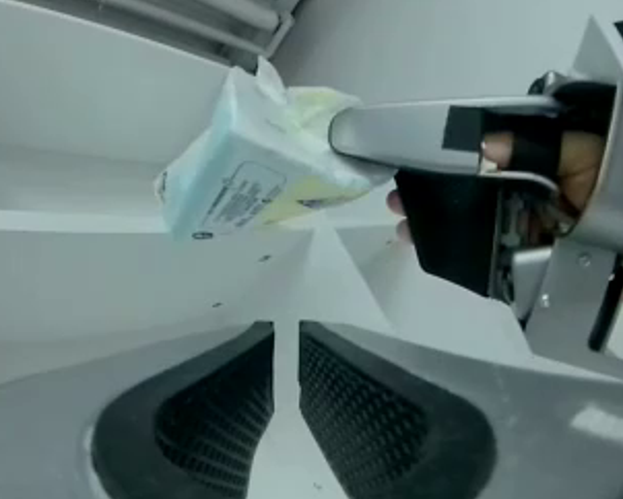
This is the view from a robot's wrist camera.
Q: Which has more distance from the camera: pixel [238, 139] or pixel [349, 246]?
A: Pixel [349, 246]
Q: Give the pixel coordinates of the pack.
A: [244, 174]
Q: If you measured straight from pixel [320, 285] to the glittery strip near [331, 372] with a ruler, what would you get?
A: Can't see any glittery strip
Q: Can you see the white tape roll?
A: Nope
